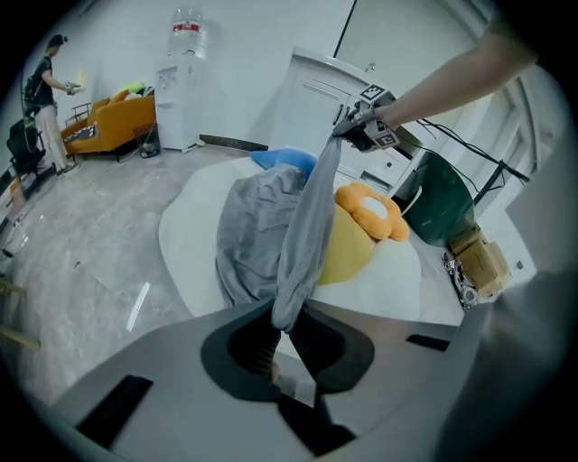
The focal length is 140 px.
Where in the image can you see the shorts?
(305, 226)

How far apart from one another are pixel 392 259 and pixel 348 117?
0.43 m

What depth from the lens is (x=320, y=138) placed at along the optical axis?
69.3 cm

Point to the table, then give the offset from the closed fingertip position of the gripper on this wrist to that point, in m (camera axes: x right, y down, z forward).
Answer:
(185, 248), offset (-0.216, -0.018, 0.133)

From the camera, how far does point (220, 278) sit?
0.23m

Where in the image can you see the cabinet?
[312, 99]

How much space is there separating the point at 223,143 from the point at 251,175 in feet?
3.46

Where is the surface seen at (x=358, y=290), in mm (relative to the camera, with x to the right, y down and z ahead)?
(168, 138, 286)

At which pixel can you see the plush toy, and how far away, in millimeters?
(366,209), 437 millimeters

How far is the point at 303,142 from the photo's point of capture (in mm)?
719

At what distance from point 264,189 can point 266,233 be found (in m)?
0.18

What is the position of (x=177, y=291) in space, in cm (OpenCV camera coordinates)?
(-21.4, 11.9, 21.3)

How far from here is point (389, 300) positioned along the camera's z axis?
0.901ft

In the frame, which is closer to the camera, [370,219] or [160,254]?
[160,254]

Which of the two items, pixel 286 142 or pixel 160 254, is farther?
pixel 286 142

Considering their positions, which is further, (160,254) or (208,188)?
(208,188)

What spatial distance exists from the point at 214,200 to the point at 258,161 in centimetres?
30.4

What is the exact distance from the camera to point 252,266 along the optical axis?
0.26 metres

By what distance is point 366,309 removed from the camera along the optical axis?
0.26 meters

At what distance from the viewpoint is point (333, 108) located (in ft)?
1.83

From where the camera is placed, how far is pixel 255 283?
24.4cm
